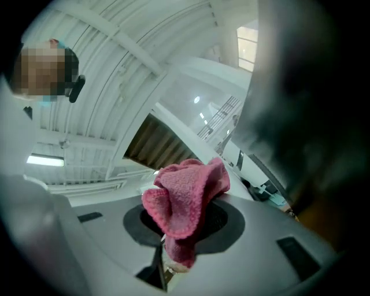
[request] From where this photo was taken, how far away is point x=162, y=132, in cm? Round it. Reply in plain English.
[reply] The camera is separated from point x=162, y=132 by 214cm.
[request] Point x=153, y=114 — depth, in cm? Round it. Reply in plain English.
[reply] In camera coordinates, point x=153, y=114 has a depth of 179cm.
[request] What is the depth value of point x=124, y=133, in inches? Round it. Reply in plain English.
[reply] Point x=124, y=133 sits 59in from the camera.
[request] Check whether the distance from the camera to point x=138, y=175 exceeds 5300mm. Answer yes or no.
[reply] No.
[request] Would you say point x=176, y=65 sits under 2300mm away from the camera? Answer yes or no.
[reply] Yes.
